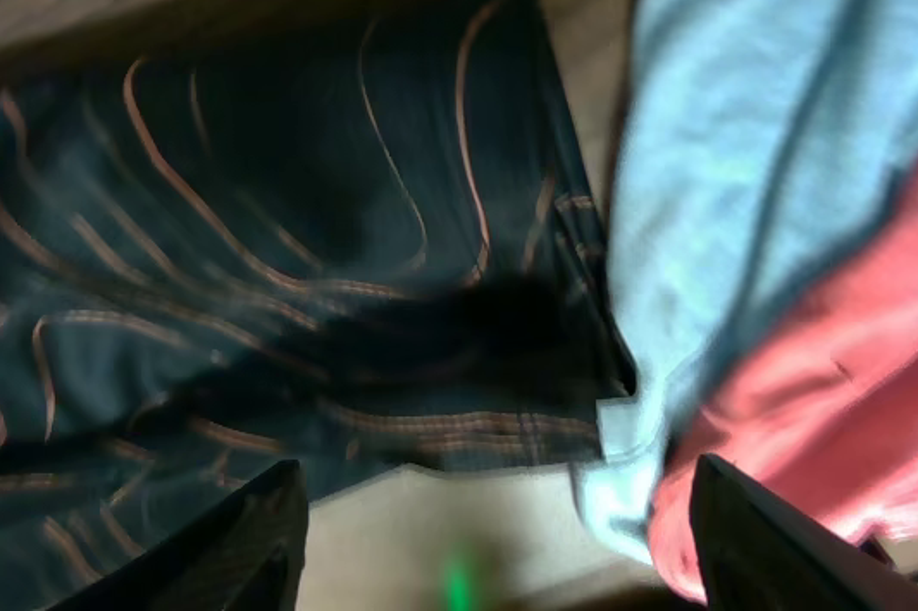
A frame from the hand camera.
Of the left or right border of the picture, which does the pale blue-grey garment at column 803, row 86 sit nearer to? right
Is the patterned cloth at column 276, row 238 neither right of the centre nor in the exact middle of the photo? yes
